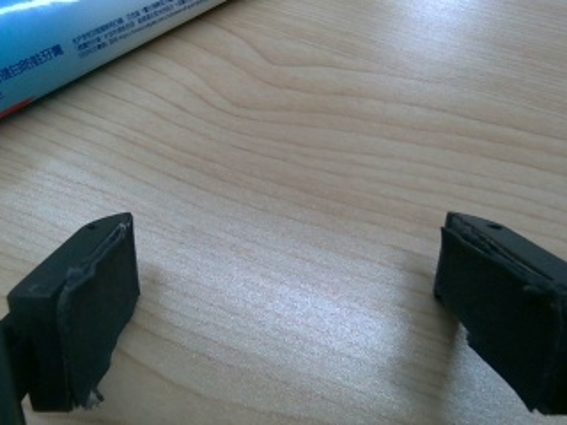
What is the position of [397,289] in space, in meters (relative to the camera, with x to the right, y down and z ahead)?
(0.031, 0.021, 0.107)

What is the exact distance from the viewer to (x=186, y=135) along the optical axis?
127 mm

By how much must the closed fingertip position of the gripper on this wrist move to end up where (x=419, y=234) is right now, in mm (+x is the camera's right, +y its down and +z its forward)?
(39, 0, 3)

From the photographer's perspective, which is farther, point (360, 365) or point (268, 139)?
point (268, 139)

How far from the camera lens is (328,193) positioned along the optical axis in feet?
0.394

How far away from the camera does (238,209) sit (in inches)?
4.54

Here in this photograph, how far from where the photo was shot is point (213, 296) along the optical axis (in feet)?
0.337

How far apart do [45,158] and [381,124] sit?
4.44 inches

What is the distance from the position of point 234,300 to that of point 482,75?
0.123 meters

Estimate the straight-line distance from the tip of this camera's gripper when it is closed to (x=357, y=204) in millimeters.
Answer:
25

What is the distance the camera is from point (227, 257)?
108mm

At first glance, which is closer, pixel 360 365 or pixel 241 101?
pixel 360 365

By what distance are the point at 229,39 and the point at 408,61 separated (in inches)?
2.74

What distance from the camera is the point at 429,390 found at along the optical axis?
0.314ft

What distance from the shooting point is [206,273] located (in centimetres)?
10.5

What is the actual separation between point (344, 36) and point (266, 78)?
3.9 cm

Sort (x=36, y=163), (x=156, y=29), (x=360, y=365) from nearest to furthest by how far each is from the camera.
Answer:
(x=360, y=365)
(x=36, y=163)
(x=156, y=29)

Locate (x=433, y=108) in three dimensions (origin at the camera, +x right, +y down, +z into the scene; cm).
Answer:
(5.2, -3.6, 13.9)

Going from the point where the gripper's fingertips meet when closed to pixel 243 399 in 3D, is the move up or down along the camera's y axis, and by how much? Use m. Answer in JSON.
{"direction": "down", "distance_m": 0.038}

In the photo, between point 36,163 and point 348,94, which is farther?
point 348,94

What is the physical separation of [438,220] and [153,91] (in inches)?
4.15

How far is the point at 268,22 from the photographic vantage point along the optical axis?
0.516 feet

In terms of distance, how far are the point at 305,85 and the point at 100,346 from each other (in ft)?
0.360

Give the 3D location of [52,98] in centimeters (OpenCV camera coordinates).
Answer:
(-8.3, -4.1, 13.2)

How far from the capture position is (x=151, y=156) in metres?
0.122

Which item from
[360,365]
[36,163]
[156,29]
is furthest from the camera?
[156,29]

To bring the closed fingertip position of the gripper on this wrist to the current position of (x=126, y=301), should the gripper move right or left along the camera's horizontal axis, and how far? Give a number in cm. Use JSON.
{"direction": "left", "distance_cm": 3.4}
